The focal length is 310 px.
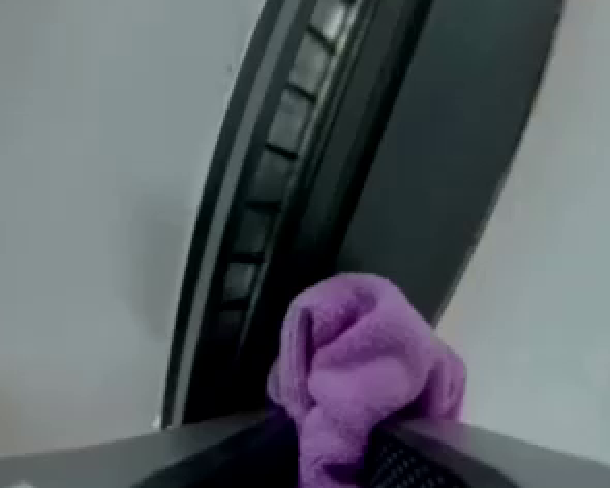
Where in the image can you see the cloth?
[362, 379]

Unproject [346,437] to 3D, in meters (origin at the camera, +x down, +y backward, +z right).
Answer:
(0.053, -0.077, 0.011)

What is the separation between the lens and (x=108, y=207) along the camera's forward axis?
0.589 feet

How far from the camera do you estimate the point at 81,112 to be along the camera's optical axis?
15.7 cm

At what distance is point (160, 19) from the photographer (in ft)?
0.48

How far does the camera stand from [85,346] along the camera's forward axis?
8.27 inches

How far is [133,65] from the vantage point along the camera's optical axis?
0.15 m

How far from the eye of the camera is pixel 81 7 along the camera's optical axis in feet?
0.44

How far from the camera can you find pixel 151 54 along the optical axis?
6.03 inches

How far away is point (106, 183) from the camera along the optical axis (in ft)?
0.57
